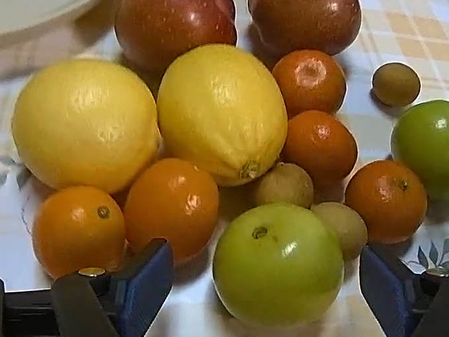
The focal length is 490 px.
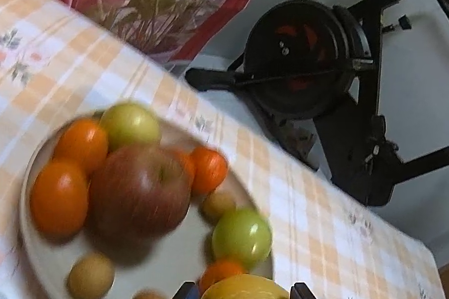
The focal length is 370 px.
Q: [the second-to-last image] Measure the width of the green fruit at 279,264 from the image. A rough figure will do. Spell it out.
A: Four centimetres.
